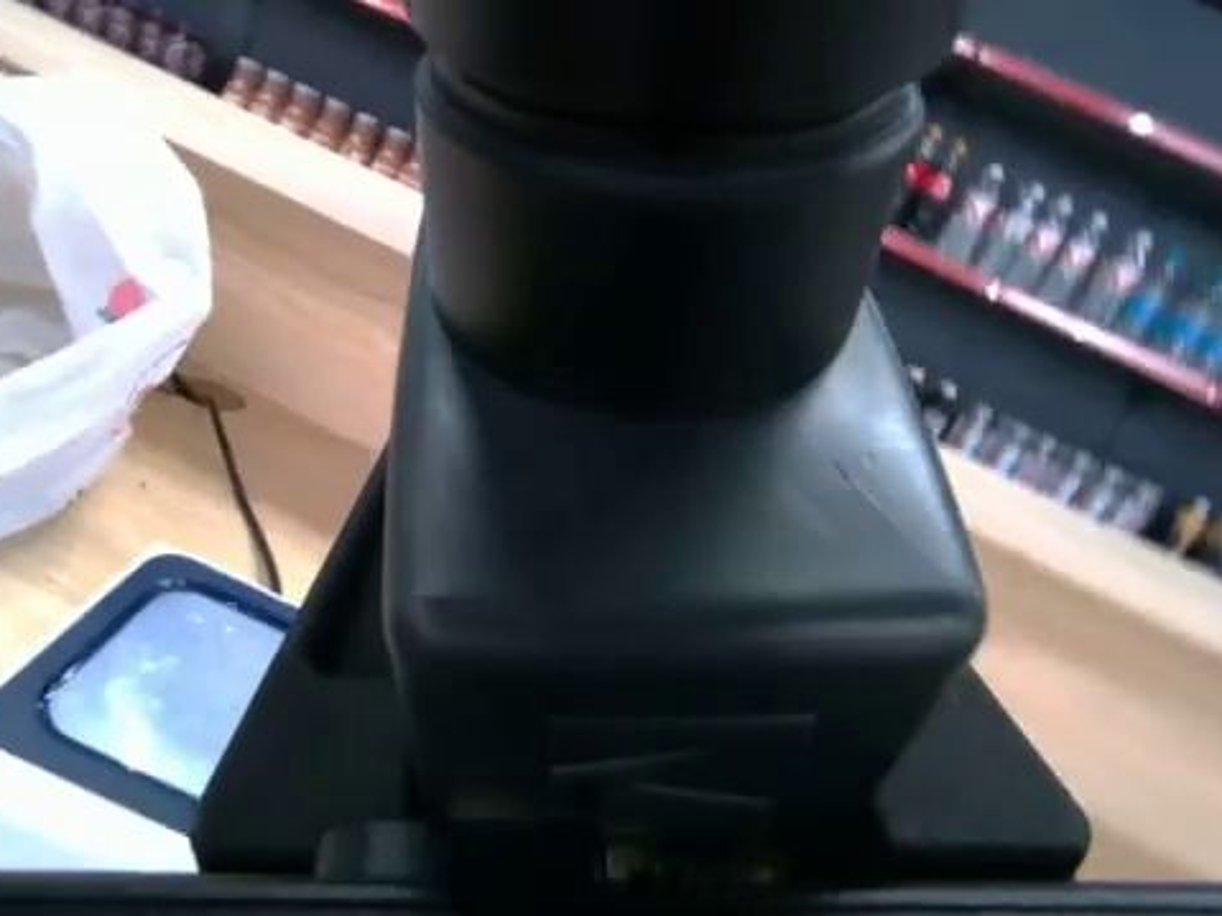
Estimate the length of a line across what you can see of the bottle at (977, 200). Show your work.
Physical span ≈ 21.9 cm
Endpoints: (949, 258), (996, 165)
Span in pixels = √((996 − 949)² + (258 − 165)²) = 104 px
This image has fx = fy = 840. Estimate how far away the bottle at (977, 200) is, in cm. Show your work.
Depth = focal length × physical span ÷ span in pixels = 840 × 21.9 ÷ 104 = 176.9 cm
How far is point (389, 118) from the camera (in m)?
1.940
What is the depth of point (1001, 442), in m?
1.681
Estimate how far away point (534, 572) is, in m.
0.054
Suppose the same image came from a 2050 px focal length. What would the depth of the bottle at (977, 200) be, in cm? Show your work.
Depth = focal length × physical span ÷ span in pixels = 2050 × 21.9 ÷ 104 = 431.7 cm
